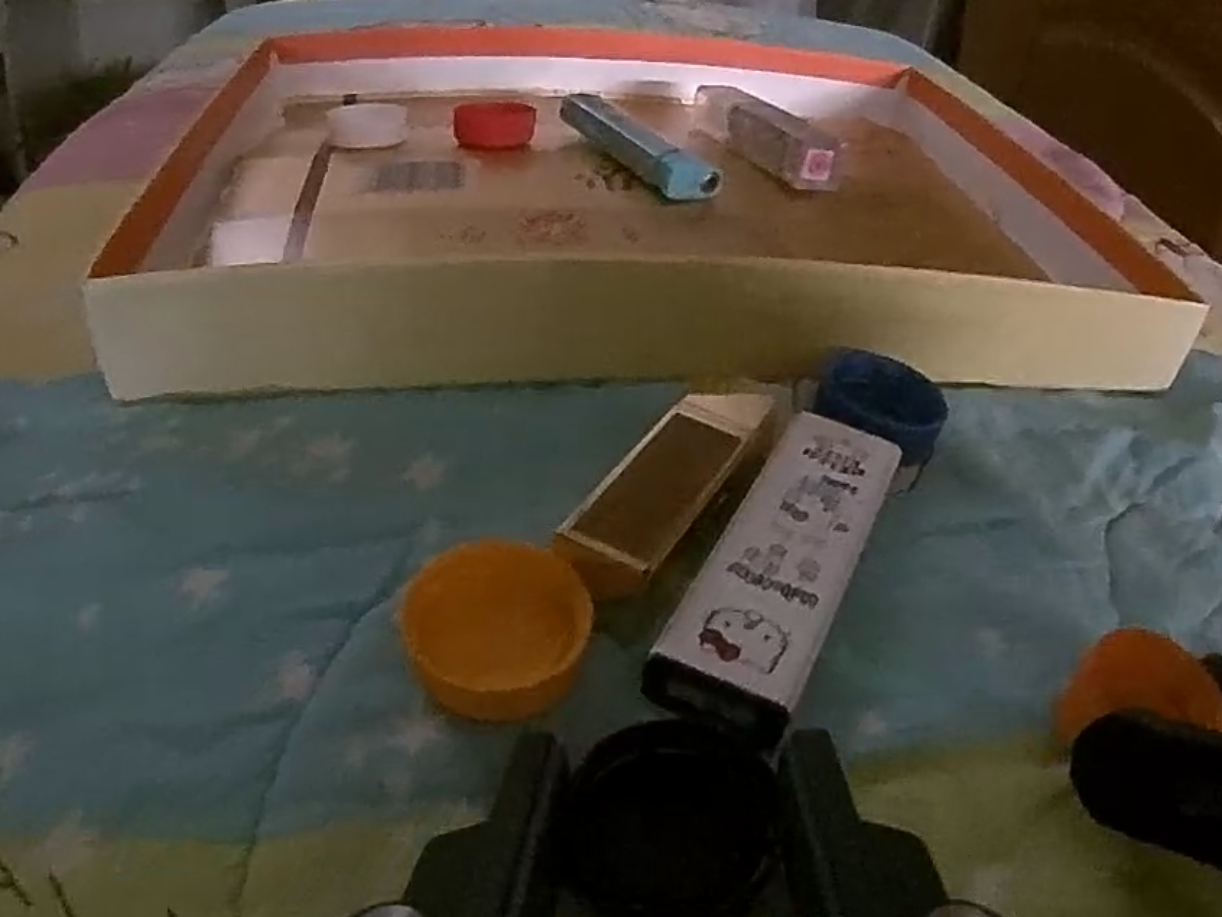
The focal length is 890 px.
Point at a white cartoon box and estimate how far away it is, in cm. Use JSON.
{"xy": [782, 581], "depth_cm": 15.4}
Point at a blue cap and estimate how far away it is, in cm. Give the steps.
Position in the image: (883, 400)
Edges: (823, 366), (940, 433)
Size in pixels = sqrt((940 - 823)**2 + (433 - 366)**2) = 135 px
Real size ~ 3.1 cm
Depth = focal length * real size / size in pixels = 890 * 3.1 / 135 = 20.4 cm
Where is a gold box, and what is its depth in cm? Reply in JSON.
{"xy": [666, 494], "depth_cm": 15.8}
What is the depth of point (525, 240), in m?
0.247
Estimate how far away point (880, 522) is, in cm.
18.2
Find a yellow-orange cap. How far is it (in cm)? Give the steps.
Position in the image: (493, 624)
Edges: (397, 631), (591, 631)
Size in pixels = 591 - 397 = 194 px
Real size ~ 3.1 cm
Depth = focal length * real size / size in pixels = 890 * 3.1 / 194 = 14.2 cm
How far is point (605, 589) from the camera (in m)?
0.148
